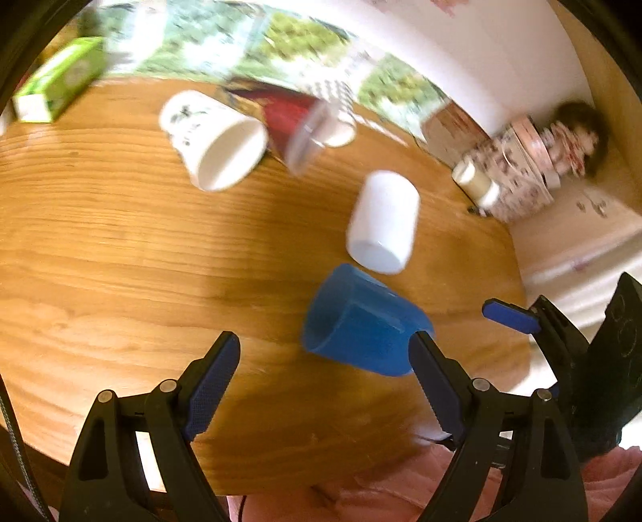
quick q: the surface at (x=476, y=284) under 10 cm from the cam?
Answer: No
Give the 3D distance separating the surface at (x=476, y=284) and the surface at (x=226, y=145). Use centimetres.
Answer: About 40.8 cm
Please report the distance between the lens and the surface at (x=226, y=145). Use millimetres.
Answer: About 171 mm
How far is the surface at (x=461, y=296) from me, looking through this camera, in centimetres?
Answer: About 32.6 cm
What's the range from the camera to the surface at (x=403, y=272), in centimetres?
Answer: About 27.9 cm
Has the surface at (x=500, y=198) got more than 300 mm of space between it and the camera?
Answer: Yes
